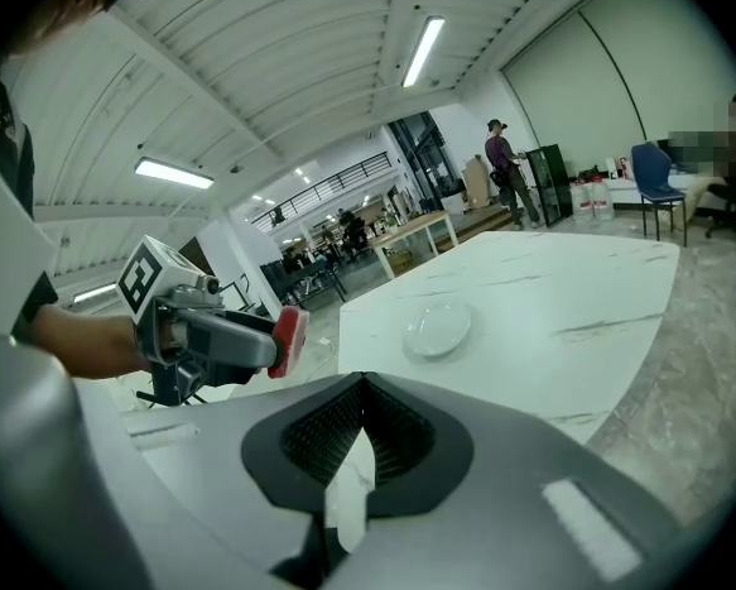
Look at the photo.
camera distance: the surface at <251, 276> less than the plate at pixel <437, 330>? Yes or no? No.
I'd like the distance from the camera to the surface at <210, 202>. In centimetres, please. 288.7 cm.
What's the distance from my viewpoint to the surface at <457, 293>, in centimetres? 44.3 cm.
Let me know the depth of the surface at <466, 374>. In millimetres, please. 244 mm.
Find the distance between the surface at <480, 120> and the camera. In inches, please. 104.5 in.
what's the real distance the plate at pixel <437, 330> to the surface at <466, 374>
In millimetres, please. 116 mm.
